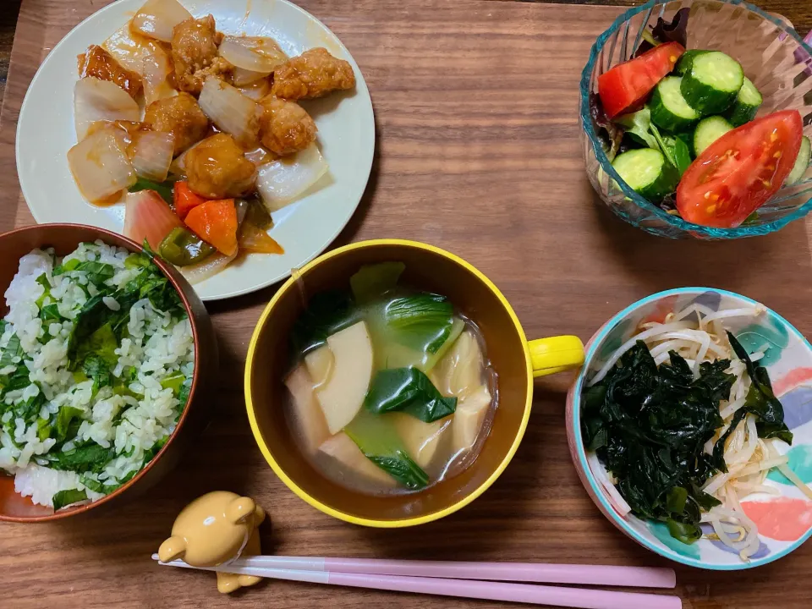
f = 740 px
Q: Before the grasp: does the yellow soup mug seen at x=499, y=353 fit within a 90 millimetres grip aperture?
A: Nope
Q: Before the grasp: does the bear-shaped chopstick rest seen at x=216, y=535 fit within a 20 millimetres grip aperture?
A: Nope
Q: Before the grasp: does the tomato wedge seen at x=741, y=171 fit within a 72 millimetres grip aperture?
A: Yep
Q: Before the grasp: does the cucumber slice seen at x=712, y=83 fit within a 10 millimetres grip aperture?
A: Nope
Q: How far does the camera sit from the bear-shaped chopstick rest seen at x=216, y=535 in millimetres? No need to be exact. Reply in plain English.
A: The z-distance from the camera to the bear-shaped chopstick rest seen at x=216, y=535 is 274 millimetres.
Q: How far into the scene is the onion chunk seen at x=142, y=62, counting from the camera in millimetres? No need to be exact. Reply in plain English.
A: The distance between the lens and the onion chunk seen at x=142, y=62 is 358 millimetres.
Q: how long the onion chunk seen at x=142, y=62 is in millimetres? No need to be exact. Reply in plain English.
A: The estimate for the length of the onion chunk seen at x=142, y=62 is 41 millimetres.
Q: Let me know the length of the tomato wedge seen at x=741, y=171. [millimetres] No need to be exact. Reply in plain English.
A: The physical length of the tomato wedge seen at x=741, y=171 comes to roughly 64 millimetres.
